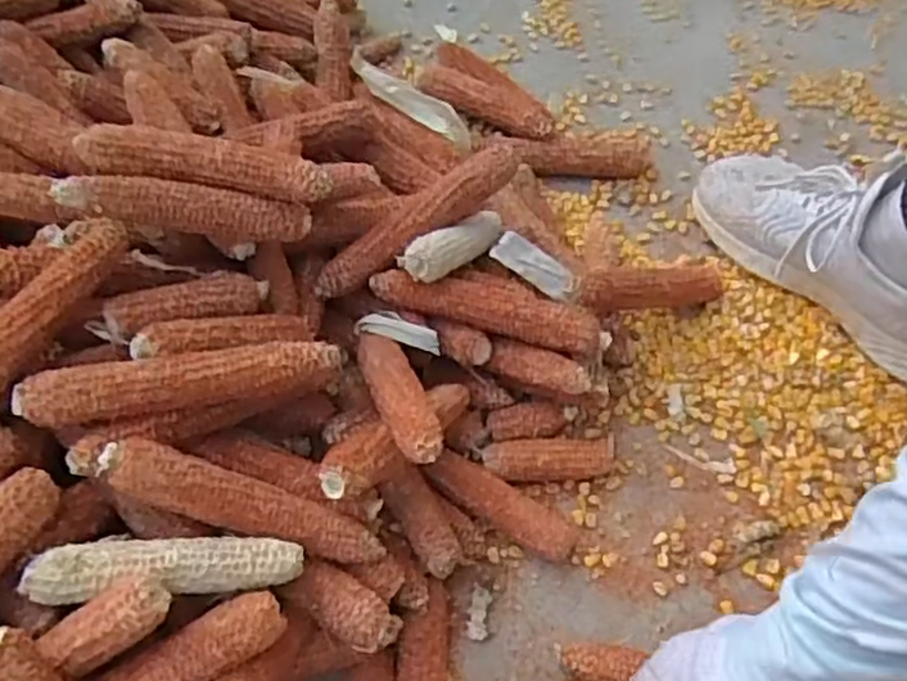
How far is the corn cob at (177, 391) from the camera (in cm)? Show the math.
Endpoints: (10, 405), (341, 355)
Real size ~ 19.5 cm
Apparent size = sqrt((341 - 10)**2 + (405 - 355)**2) = 335 px
Focal length ~ 830 px
Distance from the camera = focal length * real size / apparent size = 830 * 19.5 / 335 = 48.3 cm
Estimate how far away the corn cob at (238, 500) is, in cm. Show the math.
Endpoints: (97, 455), (385, 552)
Real size ~ 17.7 cm
Apparent size = sqrt((385 - 97)**2 + (552 - 455)**2) = 304 px
Distance from the camera = focal length * real size / apparent size = 830 * 17.7 / 304 = 48.3 cm
